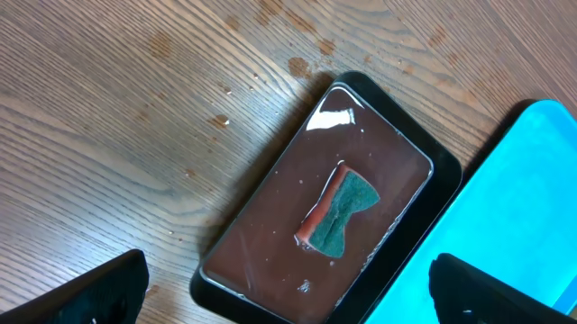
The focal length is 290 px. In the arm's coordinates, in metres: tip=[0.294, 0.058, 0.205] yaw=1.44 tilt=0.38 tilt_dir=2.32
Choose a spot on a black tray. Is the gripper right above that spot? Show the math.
Black tray: at (211, 296)
Spot straight below the gripper: (236, 161)
Offset right in the image ≈ -0.030 m
Offset up in the image ≈ -0.141 m
Image right, in the arm's axes = (cos(yaw), sin(yaw)) = (cos(1.44), sin(1.44)) = (0.130, 0.991)
Image up, in the arm's axes = (-sin(yaw), cos(yaw)) = (-0.991, 0.130)
Move = offset right × image right + offset up × image up = -0.030 × (0.130, 0.991) + (-0.141) × (-0.991, 0.130) = (0.136, -0.048) m
Target = tip + move = (0.294, 0.058) + (0.136, -0.048) = (0.430, 0.010) m
Length of the move = √(0.136² + (-0.048)²) = 0.144 m
Lined up (within 0.02 m)? 0.144 ≥ 0.02, so no
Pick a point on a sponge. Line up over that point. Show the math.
Sponge: at (349, 196)
Spot straight below the gripper: (236, 161)
Offset right in the image ≈ 0.114 m
Offset up in the image ≈ -0.036 m
Image right, in the arm's axes = (cos(yaw), sin(yaw)) = (cos(1.44), sin(1.44)) = (0.130, 0.991)
Image up, in the arm's axes = (-sin(yaw), cos(yaw)) = (-0.991, 0.130)
Move = offset right × image right + offset up × image up = 0.114 × (0.130, 0.991) + (-0.036) × (-0.991, 0.130) = (0.050, 0.108) m
Target = tip + move = (0.294, 0.058) + (0.050, 0.108) = (0.344, 0.166) m
Length of the move = √(0.050² + 0.108²) = 0.119 m
Already lined up (within 0.02 m)? 0.119 ≥ 0.02, so no
